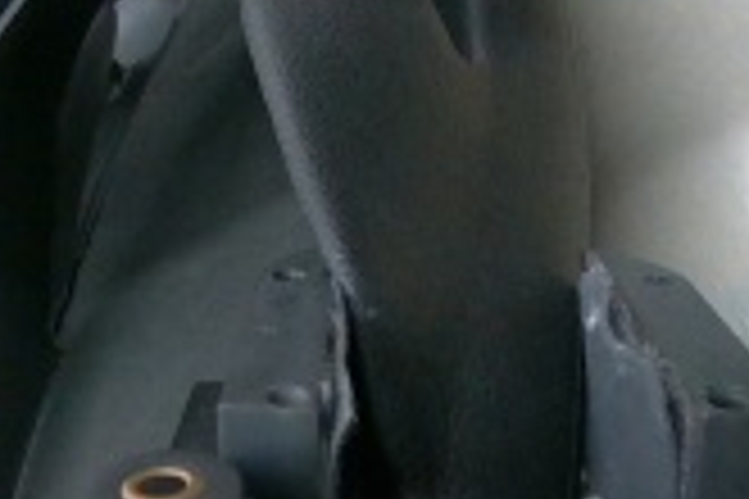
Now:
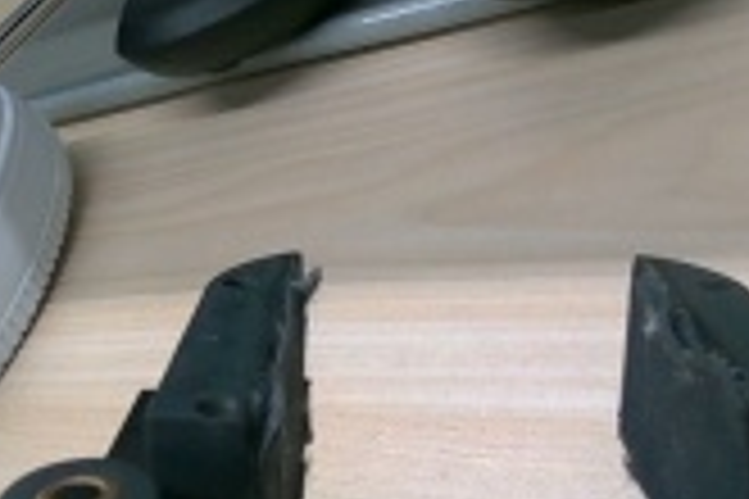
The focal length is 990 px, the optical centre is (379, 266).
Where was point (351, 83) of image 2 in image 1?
out of view
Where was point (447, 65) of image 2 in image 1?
out of view
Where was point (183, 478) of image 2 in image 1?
on the gripper
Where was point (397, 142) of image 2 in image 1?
out of view
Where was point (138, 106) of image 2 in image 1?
out of view
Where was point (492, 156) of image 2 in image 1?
out of view
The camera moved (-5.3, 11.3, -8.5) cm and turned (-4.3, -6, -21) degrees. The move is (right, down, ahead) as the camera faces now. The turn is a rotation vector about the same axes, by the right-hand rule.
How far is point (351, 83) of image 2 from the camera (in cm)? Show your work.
Same point in image 1: out of view, so can't triangulate
Depth by eye ~ 28.5 cm
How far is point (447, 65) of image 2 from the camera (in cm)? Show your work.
Same point in image 1: out of view, so can't triangulate
Depth by eye ~ 26.6 cm
